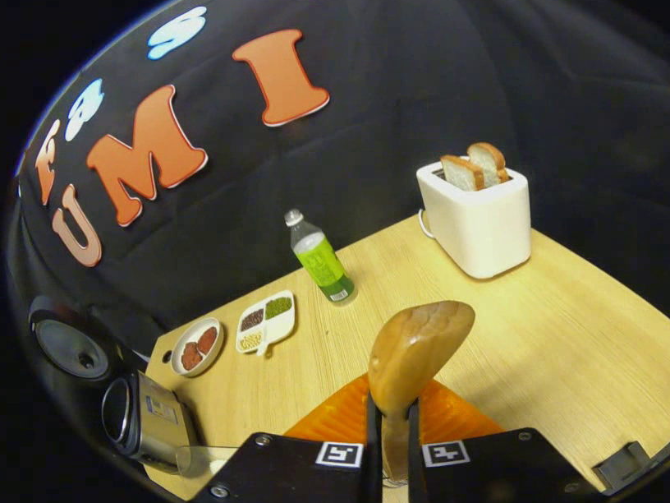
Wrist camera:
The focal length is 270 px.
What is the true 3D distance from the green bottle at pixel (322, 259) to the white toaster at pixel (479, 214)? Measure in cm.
25.8
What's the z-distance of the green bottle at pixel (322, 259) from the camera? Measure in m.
0.441
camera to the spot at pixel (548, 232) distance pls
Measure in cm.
61.9
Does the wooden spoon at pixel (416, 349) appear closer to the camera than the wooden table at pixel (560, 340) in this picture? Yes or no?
yes
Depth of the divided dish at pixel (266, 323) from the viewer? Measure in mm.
525
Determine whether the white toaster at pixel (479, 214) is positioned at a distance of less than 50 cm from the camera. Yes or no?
yes
